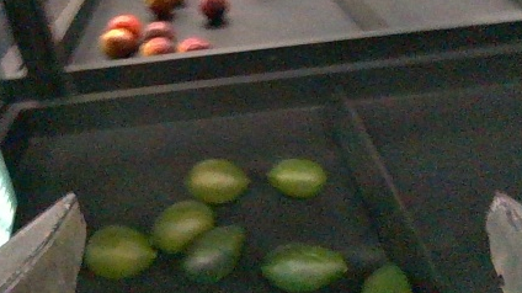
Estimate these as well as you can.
**Does the brighter pebbled green fruit seen at (297, 267) measure less than 2.1 centimetres from side to side?
(1) No (2) Yes**
(1) No

**real length of the brighter pebbled green fruit seen at (297, 267)?
(1) 2.5 centimetres (2) 20.0 centimetres (3) 5.0 centimetres (4) 10.0 centimetres**
(4) 10.0 centimetres

